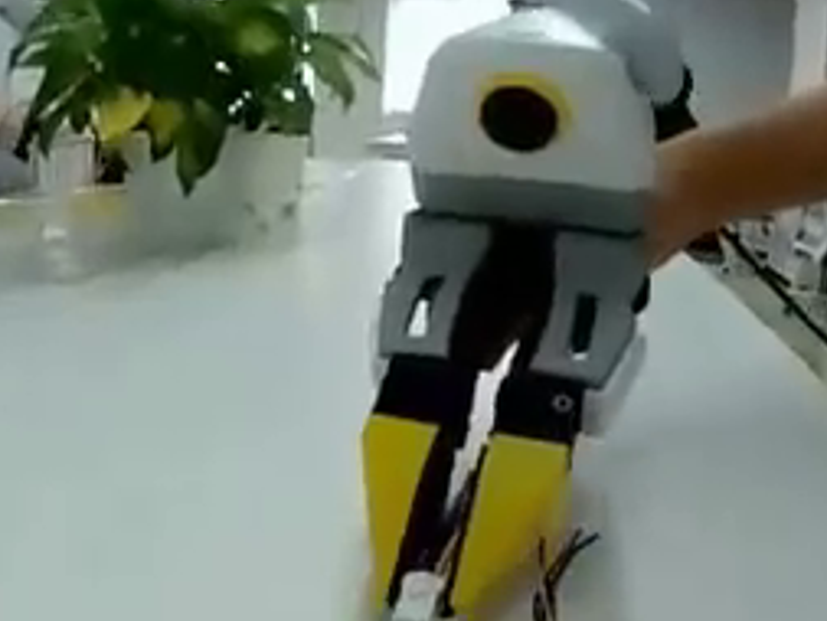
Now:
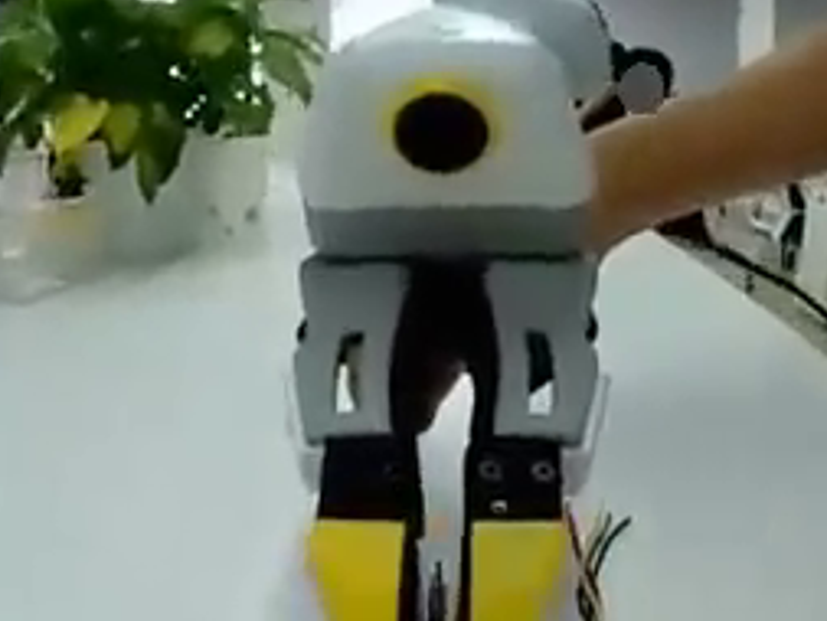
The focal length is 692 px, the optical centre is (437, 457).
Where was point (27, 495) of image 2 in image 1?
[50, 467]
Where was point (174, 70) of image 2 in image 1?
[221, 65]
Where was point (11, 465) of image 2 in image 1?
[37, 439]
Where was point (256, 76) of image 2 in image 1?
[304, 75]
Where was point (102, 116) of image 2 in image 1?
[147, 107]
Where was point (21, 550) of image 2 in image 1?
[39, 518]
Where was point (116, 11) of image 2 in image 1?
[163, 7]
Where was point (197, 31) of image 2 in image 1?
[242, 29]
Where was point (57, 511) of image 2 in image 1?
[75, 484]
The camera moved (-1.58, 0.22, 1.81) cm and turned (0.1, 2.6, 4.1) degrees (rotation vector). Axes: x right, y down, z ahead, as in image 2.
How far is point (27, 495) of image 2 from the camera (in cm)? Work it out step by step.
Match in image 1: (50, 467)
Lens distortion: too large to triangulate
Depth by eye ≈ 23.7 cm
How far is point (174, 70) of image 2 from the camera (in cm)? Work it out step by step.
Match in image 1: (221, 65)
Lens distortion: too large to triangulate
Depth by eye ≈ 52.8 cm
